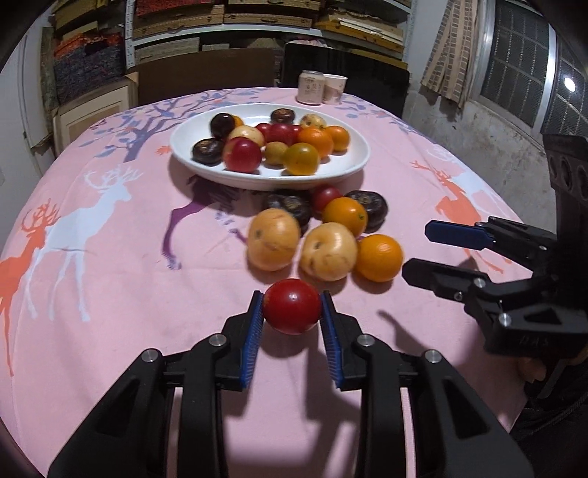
### Camera distance of the spot at pixel (476, 310)?
8.4 centimeters

### What margin of depth does the spot at pixel (418, 68) have over the spot at pixel (392, 301)?
97.8 centimeters

### Find the depth of the spot at pixel (123, 346).
10.6 centimeters

### Looking at this photo, what's the depth of the spot at pixel (309, 161)?
21.3 centimeters

### distance from camera to the spot at pixel (139, 118)?
37.3 centimeters

### I want to know how far the spot at pixel (364, 127) is from the camera.
41.4 centimeters

### Checking: how far is the spot at pixel (418, 68) from the spot at pixel (139, 118)?
185.7 centimeters

### Let me check the distance from the spot at pixel (476, 310) to the spot at pixel (309, 161).
19.0 centimeters

